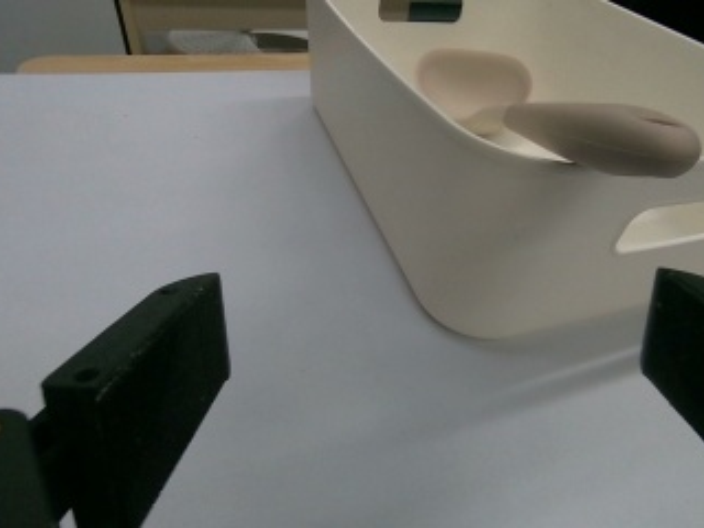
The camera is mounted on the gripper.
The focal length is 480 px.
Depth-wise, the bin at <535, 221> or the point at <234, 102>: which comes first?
the bin at <535, 221>
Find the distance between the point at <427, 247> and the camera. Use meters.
~0.19 m
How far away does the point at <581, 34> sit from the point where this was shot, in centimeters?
~33 cm
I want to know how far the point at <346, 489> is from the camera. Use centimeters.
~16 cm
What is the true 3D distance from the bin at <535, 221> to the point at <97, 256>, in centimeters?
~19 cm
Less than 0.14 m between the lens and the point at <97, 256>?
no
